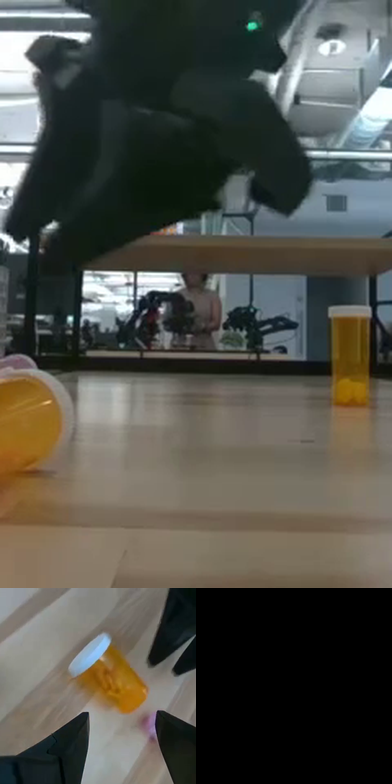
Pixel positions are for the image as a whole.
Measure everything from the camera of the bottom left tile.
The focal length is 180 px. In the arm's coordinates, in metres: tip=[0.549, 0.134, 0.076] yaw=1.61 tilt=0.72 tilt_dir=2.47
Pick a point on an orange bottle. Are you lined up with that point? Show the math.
Orange bottle: at (109, 675)
Where the gripper would land if it went straight down: (81, 718)
Gap right in the image ≈ 0.016 m
Gap up in the image ≈ 0.038 m
Image right, in the arm's axes = (cos(yaw), sin(yaw)) = (cos(1.61), sin(1.61)) = (-0.039, 0.999)
Image up, in the arm's axes = (-sin(yaw), cos(yaw)) = (-0.999, -0.039)
Move = gap right · image right + gap up · image up = 0.016 · (-0.039, 0.999) + 0.038 · (-0.999, -0.039) = (-0.039, 0.015) m
New position = tip + move = (0.549, 0.134) + (-0.039, 0.015) = (0.510, 0.149) m
Distance to move = √((-0.039)² + 0.015²) = 0.042 m
Lined up (within 0.02 m)? 0.042 ≥ 0.02, so no
